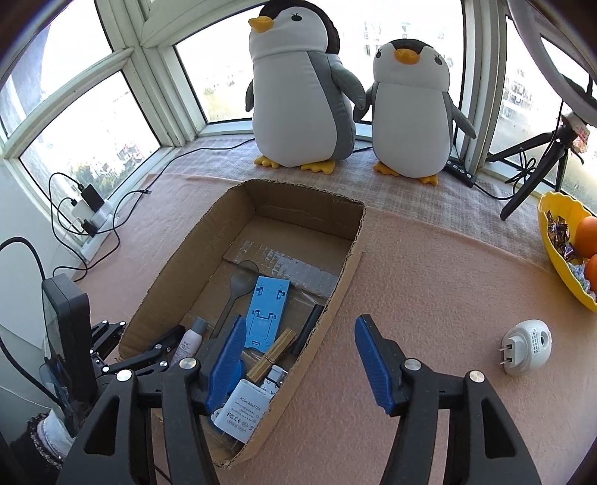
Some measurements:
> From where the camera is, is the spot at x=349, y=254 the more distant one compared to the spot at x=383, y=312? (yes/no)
no
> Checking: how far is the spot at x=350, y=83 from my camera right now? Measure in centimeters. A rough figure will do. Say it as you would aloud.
twenty-five centimetres
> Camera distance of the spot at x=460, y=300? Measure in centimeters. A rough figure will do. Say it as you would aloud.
twenty centimetres
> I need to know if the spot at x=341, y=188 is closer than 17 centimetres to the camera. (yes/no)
no
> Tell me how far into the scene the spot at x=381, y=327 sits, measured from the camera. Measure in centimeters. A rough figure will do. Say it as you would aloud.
twenty-one centimetres
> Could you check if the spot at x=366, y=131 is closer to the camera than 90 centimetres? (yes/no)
yes
